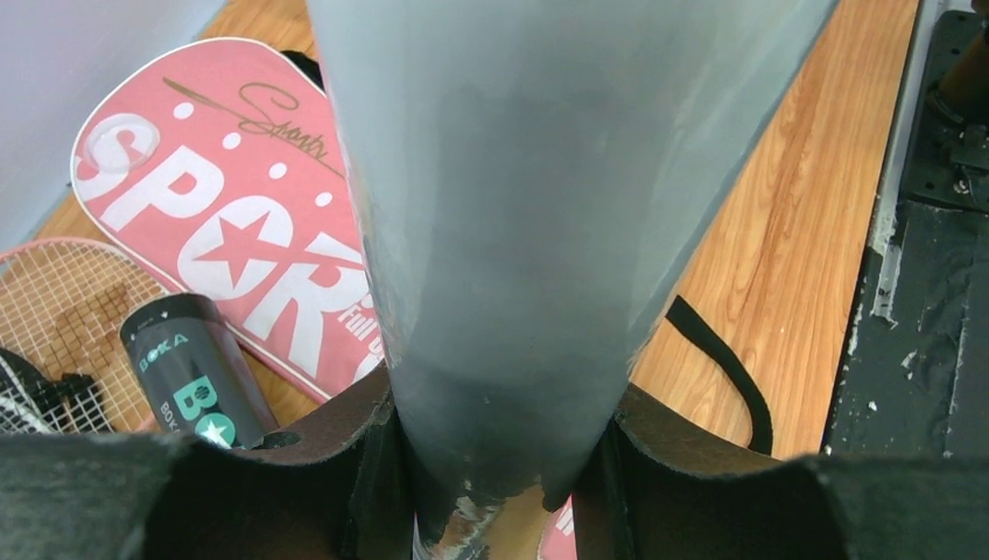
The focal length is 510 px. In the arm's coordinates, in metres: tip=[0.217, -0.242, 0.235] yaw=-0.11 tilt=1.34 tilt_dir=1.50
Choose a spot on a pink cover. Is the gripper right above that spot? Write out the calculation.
Pink cover: pixel (211, 186)
Where the gripper would land: (498, 343)
Gap right in the image ≈ -0.310 m
Gap up in the image ≈ 0.235 m
Image right, in the arm's axes = (cos(yaw), sin(yaw)) = (cos(-0.11), sin(-0.11)) = (0.994, -0.110)
Image up, in the arm's axes = (-sin(yaw), cos(yaw)) = (0.110, 0.994)
Move = gap right * image right + gap up * image up = -0.310 * (0.994, -0.110) + 0.235 * (0.110, 0.994) = (-0.282, 0.268) m
New position = tip + move = (0.217, -0.242) + (-0.282, 0.268) = (-0.065, 0.026) m
Distance to move = sqrt((-0.282)^2 + 0.268^2) = 0.389 m
Lined up (within 0.02 m)? 0.389 >= 0.02, so no
